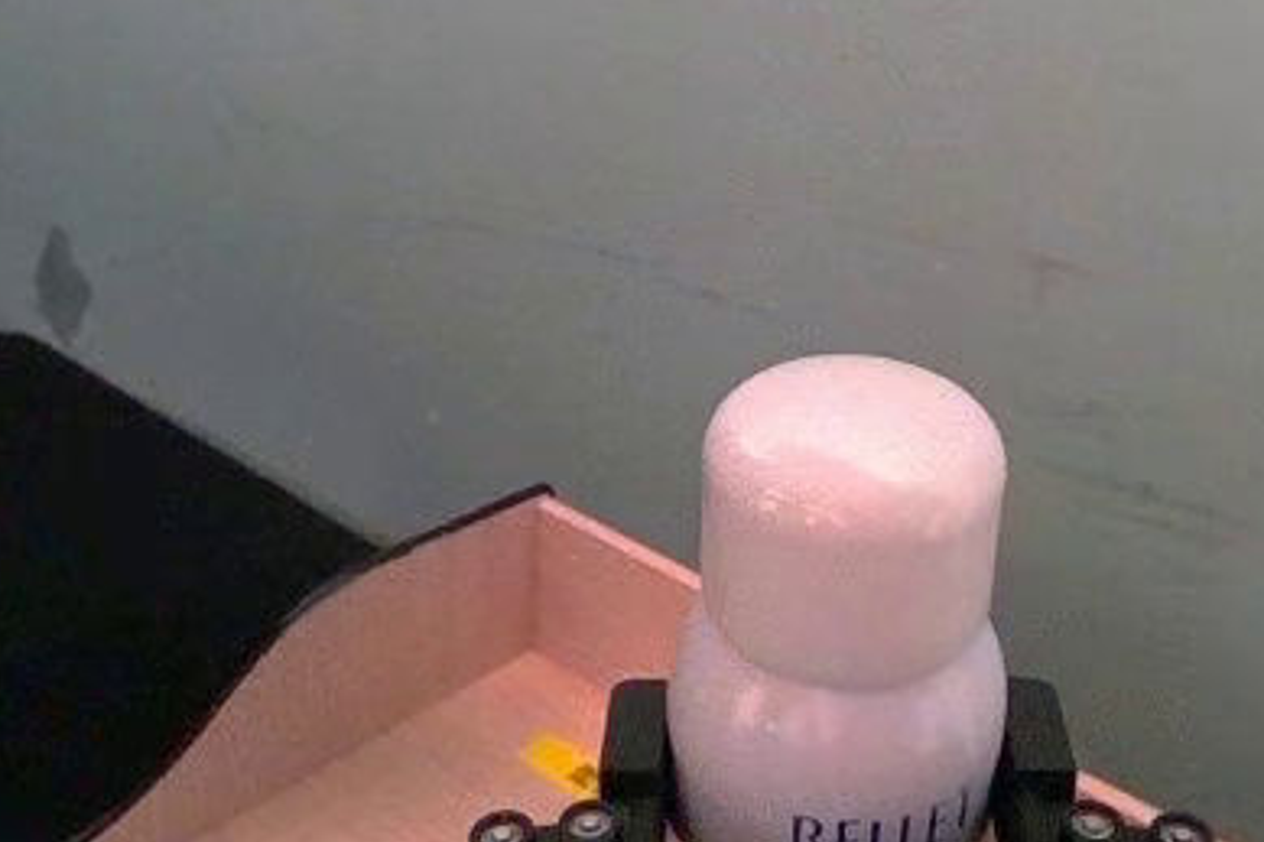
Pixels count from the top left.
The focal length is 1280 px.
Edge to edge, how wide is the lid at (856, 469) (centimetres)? 3.2 cm.
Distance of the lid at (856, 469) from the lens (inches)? 5.3 in.
